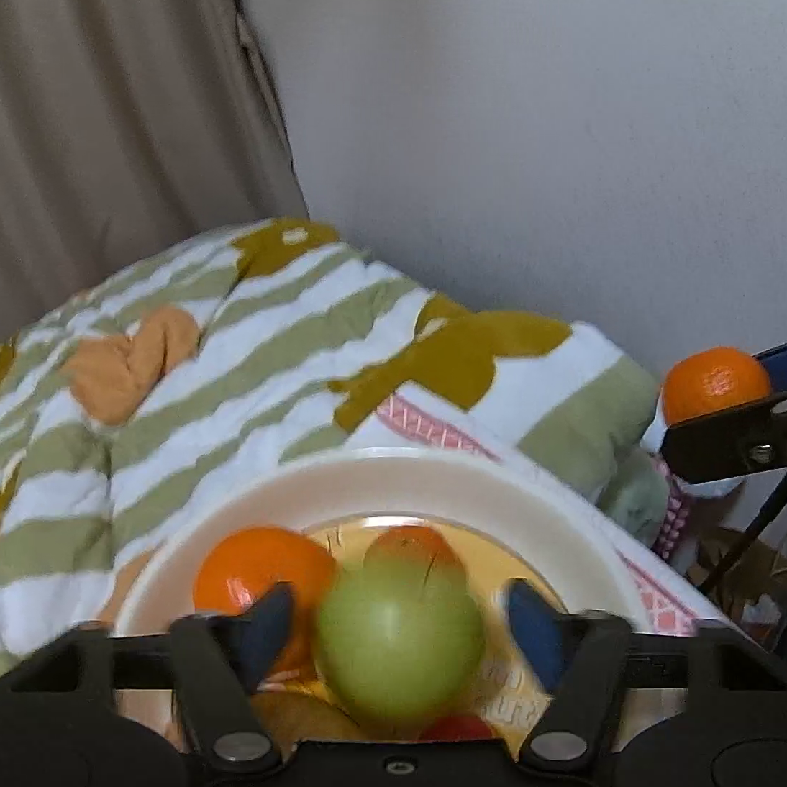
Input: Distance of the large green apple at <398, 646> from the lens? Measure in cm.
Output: Approx. 14.9 centimetres.
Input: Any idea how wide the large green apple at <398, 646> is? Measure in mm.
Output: Approx. 52 millimetres.
